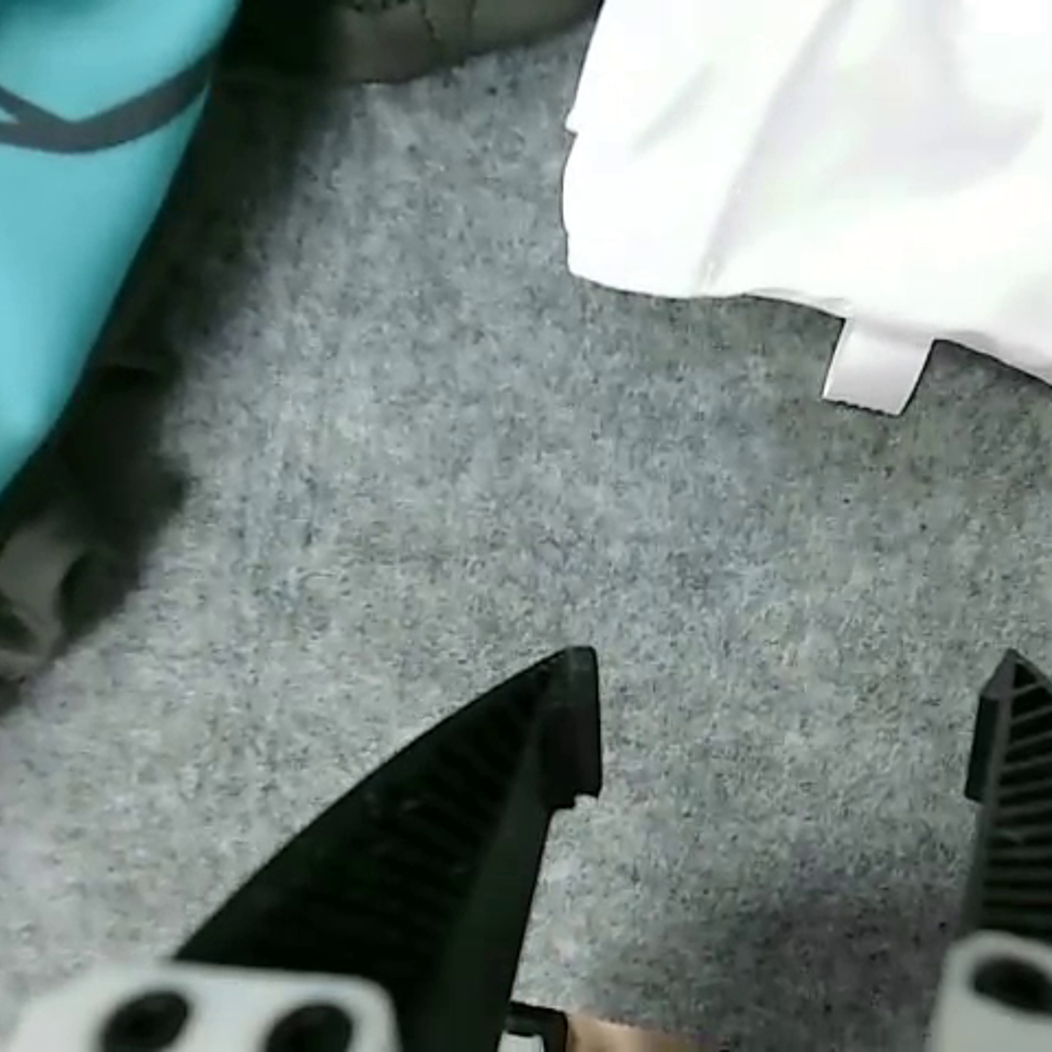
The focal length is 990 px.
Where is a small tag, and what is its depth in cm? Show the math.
Location: (875, 367)
Edge pixels: (833, 357), (916, 380)
Size in pixels = √((916 − 833)² + (380 − 357)²) = 86 px
Physical size ≈ 1.5 cm
Distance from the camera = focal length × physical size / size in pixels = 990 × 1.5 / 86 = 17.3 cm
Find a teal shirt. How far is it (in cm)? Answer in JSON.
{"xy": [71, 200], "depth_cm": 13.3}
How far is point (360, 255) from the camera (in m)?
0.168
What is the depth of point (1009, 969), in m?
0.071
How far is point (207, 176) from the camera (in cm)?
16.5
